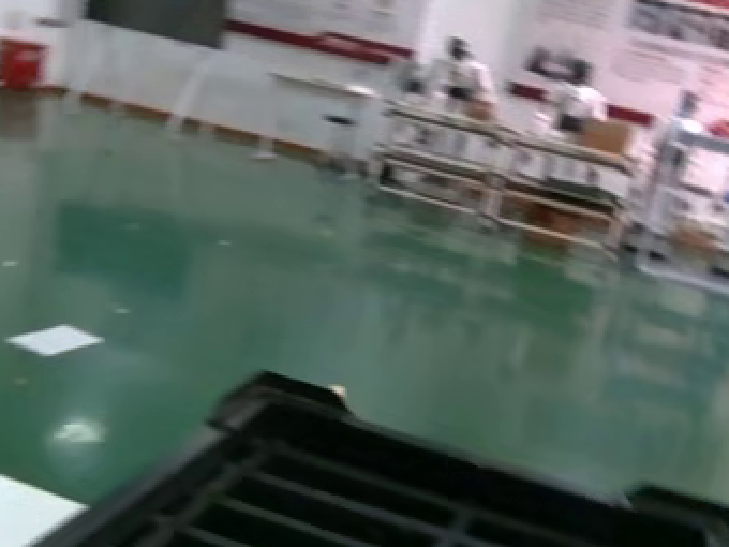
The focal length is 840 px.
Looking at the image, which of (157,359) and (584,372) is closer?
(157,359)

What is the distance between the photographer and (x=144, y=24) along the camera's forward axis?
7.383m

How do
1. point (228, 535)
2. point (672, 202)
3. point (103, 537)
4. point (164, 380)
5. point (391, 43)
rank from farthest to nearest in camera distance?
point (391, 43)
point (672, 202)
point (164, 380)
point (228, 535)
point (103, 537)

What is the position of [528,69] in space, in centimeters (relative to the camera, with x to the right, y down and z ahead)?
(127.1, -156.7, 645.0)

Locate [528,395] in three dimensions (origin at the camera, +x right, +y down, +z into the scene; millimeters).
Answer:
(635, 473, 3191)

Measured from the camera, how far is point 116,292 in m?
3.432

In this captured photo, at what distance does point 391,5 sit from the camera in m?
6.837

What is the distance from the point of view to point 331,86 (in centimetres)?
702.3

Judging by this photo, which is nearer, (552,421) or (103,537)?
(103,537)

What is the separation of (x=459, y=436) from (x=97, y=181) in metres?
3.292

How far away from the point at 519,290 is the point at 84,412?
2839 mm

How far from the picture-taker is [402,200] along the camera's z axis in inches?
262.42

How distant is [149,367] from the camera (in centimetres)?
279.8

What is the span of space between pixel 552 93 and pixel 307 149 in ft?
6.936

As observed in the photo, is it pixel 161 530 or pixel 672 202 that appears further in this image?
pixel 672 202

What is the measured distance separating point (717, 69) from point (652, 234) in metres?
1.295

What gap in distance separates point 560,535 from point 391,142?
6.310 metres

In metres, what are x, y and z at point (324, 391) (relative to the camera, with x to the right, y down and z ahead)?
(-0.025, 0.079, 0.563)

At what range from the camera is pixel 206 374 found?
2844 millimetres

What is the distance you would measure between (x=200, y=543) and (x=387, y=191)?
21.159 ft

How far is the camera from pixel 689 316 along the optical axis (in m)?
4.870

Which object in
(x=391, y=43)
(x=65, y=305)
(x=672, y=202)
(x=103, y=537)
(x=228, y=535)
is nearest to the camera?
(x=103, y=537)

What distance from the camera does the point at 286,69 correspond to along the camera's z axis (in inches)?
283.50
